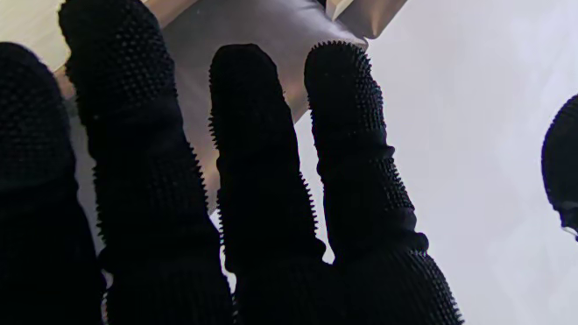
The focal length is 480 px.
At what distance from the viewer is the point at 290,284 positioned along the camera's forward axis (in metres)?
0.111

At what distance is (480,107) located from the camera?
60.2cm

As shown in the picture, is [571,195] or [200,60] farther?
[200,60]

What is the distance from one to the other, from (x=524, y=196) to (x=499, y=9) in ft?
0.821

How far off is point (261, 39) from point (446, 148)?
0.256 m

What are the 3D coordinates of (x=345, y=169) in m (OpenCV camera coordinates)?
(0.014, 0.001, 0.121)

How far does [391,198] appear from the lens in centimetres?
11.9

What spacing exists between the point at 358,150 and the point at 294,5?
0.492 m

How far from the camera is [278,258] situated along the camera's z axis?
114mm

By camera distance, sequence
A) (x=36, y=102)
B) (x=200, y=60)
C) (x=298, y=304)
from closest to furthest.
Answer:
1. (x=36, y=102)
2. (x=298, y=304)
3. (x=200, y=60)

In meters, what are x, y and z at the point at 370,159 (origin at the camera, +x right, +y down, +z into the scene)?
(0.020, -0.001, 0.121)

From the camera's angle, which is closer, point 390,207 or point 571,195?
point 571,195

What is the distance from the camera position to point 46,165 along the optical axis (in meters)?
0.084

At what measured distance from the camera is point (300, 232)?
0.118 meters

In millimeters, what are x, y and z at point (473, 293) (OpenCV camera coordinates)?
(204, 142, 562)

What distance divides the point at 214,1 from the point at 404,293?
0.506 meters

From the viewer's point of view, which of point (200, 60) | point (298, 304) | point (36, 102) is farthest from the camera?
point (200, 60)

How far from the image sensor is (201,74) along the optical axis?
537mm

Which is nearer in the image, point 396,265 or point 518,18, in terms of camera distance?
point 396,265

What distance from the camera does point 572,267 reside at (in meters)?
0.596

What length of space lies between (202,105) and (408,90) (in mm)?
249

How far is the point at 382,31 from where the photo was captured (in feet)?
1.927

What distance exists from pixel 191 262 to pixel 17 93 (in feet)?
0.143
